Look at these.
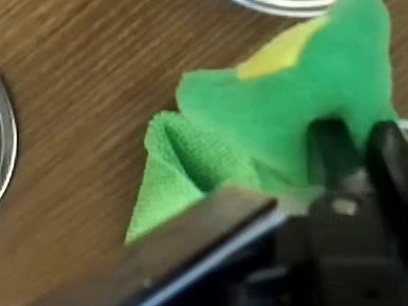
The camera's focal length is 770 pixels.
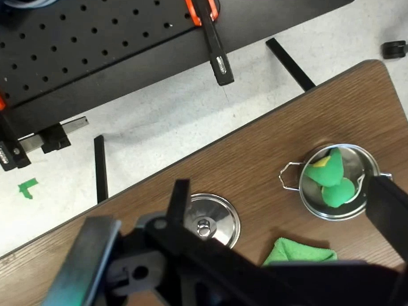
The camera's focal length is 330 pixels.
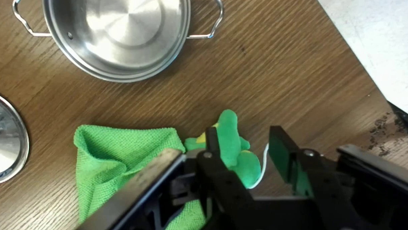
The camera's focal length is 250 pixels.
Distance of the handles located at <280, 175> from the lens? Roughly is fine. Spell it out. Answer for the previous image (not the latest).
four hundred twenty-eight millimetres

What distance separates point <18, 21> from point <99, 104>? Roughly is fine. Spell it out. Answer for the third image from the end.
forty-two millimetres

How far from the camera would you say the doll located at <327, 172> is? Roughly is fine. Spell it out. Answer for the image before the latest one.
three hundred ninety-seven millimetres

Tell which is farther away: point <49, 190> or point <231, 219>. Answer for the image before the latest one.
point <49, 190>

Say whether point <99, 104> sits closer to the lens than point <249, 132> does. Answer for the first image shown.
nope

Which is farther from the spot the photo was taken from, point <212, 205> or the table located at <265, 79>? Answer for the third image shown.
the table located at <265, 79>

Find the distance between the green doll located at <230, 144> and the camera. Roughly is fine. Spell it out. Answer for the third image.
one hundred eighty-six millimetres

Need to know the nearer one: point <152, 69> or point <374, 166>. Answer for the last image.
point <374, 166>

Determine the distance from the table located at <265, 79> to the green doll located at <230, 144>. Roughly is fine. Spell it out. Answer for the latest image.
seventy-three millimetres

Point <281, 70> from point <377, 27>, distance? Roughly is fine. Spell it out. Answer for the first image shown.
twenty-five millimetres

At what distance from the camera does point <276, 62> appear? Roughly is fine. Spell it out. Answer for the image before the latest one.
one thousand eighty-six millimetres

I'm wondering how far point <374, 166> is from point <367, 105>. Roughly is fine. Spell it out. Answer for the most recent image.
one hundred thirty-nine millimetres

